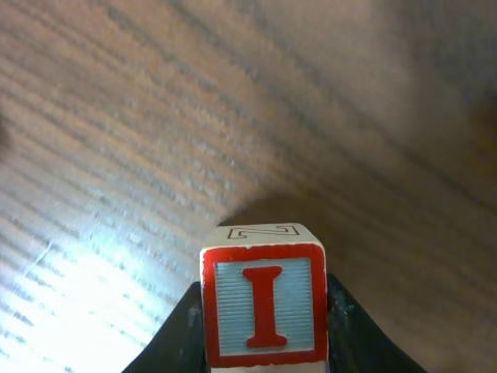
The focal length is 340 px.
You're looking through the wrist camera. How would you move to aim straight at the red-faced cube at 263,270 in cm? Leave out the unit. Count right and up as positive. +0.2, +2.2
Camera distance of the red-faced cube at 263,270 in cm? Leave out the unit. 7.6
